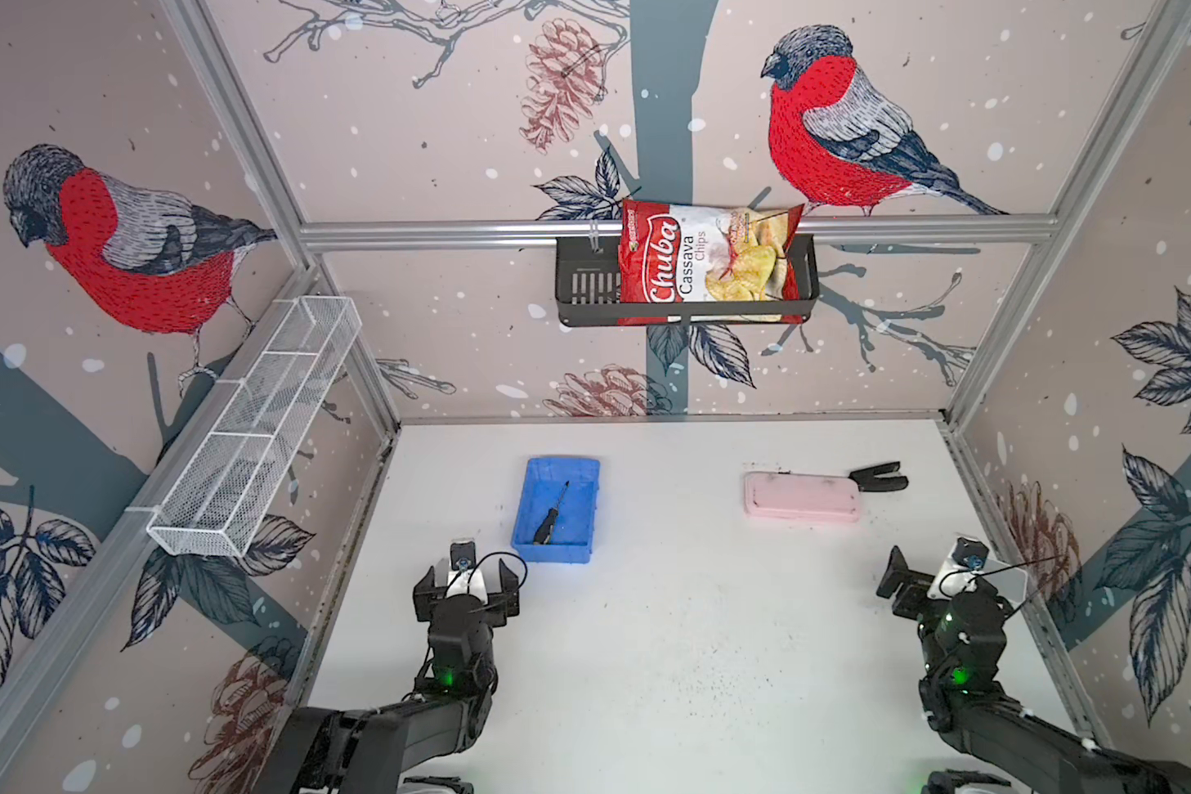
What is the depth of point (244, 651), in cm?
84.3
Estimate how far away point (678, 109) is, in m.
0.850
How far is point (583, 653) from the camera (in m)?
0.918
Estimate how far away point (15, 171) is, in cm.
54.6
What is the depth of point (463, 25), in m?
0.769
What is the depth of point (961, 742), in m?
0.642
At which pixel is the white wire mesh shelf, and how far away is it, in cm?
(260, 412), 81.4 cm
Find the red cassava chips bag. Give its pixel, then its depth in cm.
(673, 251), 88.6 cm
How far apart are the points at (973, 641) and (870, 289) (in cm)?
65.0
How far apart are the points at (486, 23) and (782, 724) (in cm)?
103.0
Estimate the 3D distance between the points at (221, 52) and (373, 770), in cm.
88.6
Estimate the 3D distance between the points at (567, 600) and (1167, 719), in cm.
84.0
